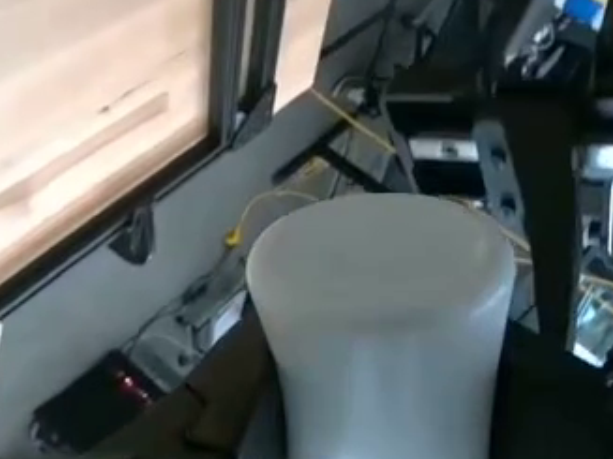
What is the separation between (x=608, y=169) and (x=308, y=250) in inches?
5.59

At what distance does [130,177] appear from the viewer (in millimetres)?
560

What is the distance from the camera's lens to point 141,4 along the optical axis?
432mm

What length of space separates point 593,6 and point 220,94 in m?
0.63

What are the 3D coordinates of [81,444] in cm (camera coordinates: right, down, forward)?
(-99.2, 95.2, 271.7)

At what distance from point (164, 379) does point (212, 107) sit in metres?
2.76

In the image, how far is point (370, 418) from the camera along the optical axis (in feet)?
0.25

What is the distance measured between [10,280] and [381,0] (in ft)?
9.45

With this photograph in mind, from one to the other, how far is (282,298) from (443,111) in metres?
0.14

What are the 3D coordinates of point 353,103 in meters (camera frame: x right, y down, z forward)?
(0.257, -0.683, 3.288)

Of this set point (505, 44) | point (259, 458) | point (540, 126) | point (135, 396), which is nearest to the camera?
point (259, 458)

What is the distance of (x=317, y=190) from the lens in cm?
385.4

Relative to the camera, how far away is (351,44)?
3057mm

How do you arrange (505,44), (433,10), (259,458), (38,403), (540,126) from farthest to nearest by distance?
(433,10), (38,403), (505,44), (540,126), (259,458)

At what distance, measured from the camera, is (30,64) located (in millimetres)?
384

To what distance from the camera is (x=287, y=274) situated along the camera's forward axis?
3.17 inches

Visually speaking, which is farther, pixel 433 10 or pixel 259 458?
pixel 433 10

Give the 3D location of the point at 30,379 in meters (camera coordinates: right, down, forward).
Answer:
(-1.118, 0.608, 2.502)

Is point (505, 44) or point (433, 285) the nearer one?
point (433, 285)

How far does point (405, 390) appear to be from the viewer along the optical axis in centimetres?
7.4

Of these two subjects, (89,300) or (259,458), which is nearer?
(259,458)

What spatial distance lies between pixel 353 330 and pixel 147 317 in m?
3.17

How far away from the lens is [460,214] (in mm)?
86
